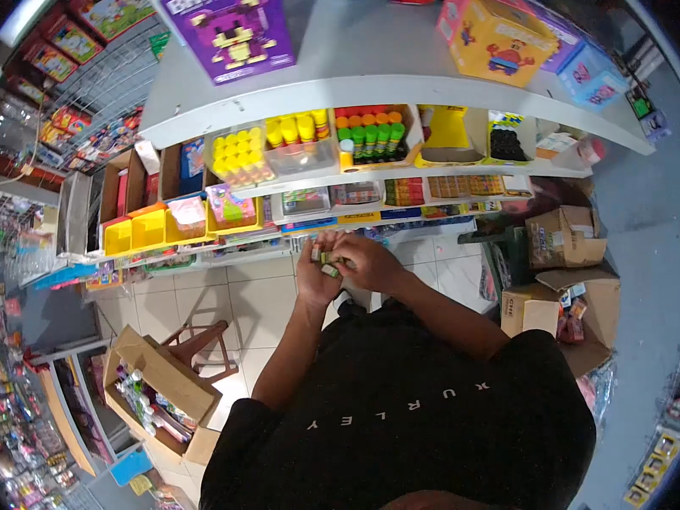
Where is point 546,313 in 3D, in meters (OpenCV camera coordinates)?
(0.645, 0.177, 0.615)

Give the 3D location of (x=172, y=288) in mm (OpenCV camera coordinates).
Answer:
(-1064, 208, 1412)

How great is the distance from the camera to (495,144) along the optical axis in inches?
17.32

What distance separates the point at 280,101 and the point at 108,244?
3.148ft

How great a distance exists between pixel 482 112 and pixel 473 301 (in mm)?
1239

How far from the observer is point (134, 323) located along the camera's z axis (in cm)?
141.7

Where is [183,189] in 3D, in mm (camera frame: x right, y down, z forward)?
(-533, -228, 759)

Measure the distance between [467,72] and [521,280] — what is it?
3.483 ft

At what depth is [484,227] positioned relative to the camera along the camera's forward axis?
125.4 cm

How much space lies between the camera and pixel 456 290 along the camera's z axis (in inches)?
55.25

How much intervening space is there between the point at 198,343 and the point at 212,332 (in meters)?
0.23

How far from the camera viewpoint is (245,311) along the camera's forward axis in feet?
4.64

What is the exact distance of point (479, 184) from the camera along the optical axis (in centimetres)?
72.3

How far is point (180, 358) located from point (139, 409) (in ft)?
1.09

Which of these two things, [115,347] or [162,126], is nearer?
[162,126]

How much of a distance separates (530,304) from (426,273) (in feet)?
2.49

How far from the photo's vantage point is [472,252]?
4.732 ft

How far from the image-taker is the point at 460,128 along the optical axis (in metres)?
0.43

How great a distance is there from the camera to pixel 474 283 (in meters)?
1.44
